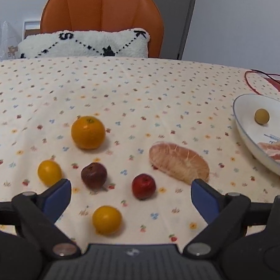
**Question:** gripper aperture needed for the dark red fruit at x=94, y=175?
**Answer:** That'd be about 2.6 cm.

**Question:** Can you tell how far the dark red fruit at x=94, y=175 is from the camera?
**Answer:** Estimated at 21.1 cm.

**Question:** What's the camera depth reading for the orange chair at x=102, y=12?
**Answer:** 83.2 cm or so.

